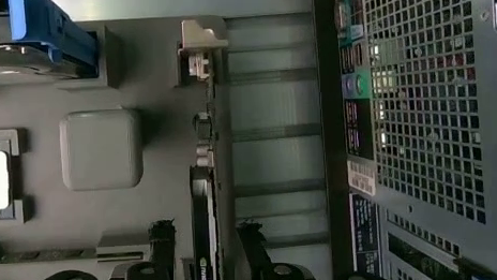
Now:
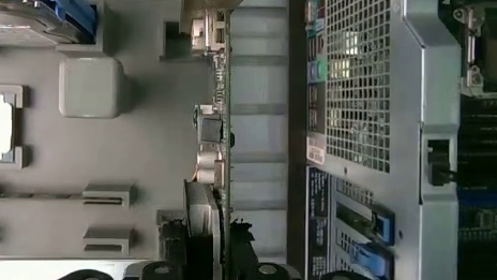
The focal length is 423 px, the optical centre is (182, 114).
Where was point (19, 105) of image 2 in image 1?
[15, 152]
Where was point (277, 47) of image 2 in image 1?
[304, 59]
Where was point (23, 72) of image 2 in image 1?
[16, 112]
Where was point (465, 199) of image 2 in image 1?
out of view
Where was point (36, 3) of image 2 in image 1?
[24, 49]
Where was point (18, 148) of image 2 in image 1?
[18, 202]
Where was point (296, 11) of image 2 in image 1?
[323, 17]
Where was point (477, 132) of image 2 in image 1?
out of view
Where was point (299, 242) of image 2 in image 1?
out of view
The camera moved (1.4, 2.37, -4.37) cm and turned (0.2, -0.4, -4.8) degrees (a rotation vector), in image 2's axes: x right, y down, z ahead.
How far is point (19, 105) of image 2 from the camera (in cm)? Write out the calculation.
Same point in image 1: (15, 152)
Lens distortion: small
With the camera's turn undone = (15, 152) rotated by (-0.2, 0.4, 4.8) degrees = (16, 139)
Parallax in y = 139 − 105 = 34 px
Pixels from centre = 139 − 114 = 25 px
Depth = (focal length × move down − pixels from centre × move ahead) ÷ parallax = (423 × 2.37 − 25 × (-4.37)) ÷ 34 = (1002.51 − (-109.25)) ÷ 34 = 1111.76 ÷ 34 = 32.7 cm
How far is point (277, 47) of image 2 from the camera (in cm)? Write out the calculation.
Same point in image 1: (304, 59)
Lens distortion: small
With the camera's turn undone = (304, 59) rotated by (-0.2, 0.4, 4.8) degrees = (311, 71)
Parallax in x = 311 − 277 = 34 px
Pixels from centre = 311 − 182 = 129 px
Depth = (focal length × move right − pixels from centre × move ahead) ÷ parallax = (423 × 1.4 − 129 × (-4.37)) ÷ 34 = (592.2 − (-563.73)) ÷ 34 = 1155.93 ÷ 34 = 34.0 cm
